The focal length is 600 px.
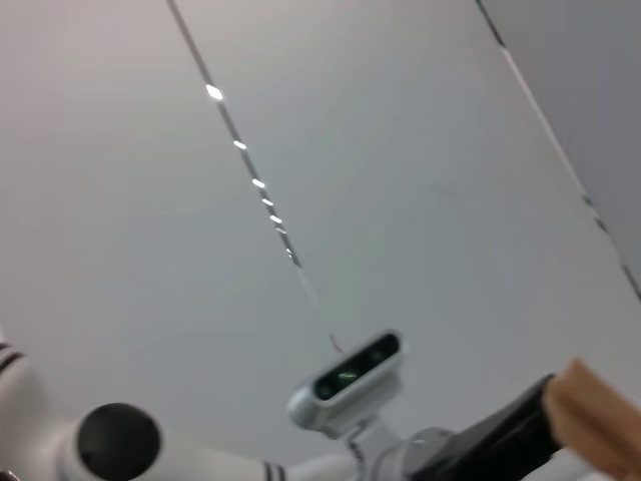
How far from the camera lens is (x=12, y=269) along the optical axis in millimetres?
827

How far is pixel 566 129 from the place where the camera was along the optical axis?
84.2 cm

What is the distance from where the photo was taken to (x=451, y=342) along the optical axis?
0.841 m

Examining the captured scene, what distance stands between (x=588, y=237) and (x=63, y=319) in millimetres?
733

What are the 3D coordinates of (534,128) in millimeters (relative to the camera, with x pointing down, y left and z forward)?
(-163, -297, 878)

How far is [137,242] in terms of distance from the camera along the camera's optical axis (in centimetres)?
84.1

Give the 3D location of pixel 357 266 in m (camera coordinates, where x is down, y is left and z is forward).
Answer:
(0.034, -0.042, 0.849)

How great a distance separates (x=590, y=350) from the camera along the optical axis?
2.774 ft

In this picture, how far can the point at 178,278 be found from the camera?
839 mm

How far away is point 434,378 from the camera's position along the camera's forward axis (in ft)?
2.738

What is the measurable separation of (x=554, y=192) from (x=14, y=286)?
75.6 cm

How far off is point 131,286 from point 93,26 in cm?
37.4

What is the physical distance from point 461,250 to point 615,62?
0.302m

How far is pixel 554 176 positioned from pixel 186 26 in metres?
0.569

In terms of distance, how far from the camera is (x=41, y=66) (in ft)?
2.812

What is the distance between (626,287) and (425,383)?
313 mm

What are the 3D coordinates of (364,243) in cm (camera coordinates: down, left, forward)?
(0.1, -5.2, 85.3)

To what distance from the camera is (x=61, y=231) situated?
2.743 feet
